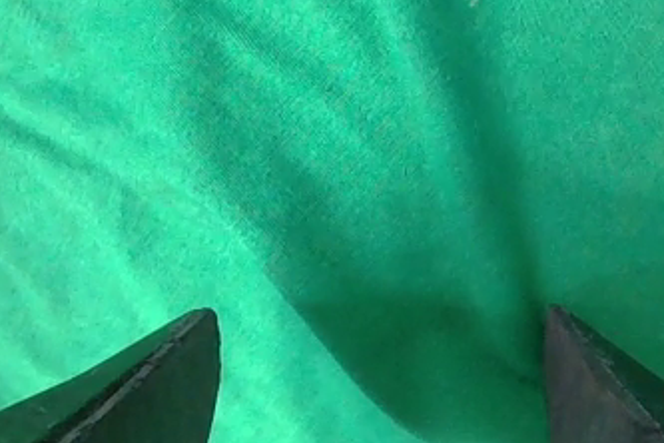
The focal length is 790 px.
**If the gripper moves 6cm in the direction it points, is it still short of the green cloth seen at (x=375, y=60), or not? (Y/N)**
N

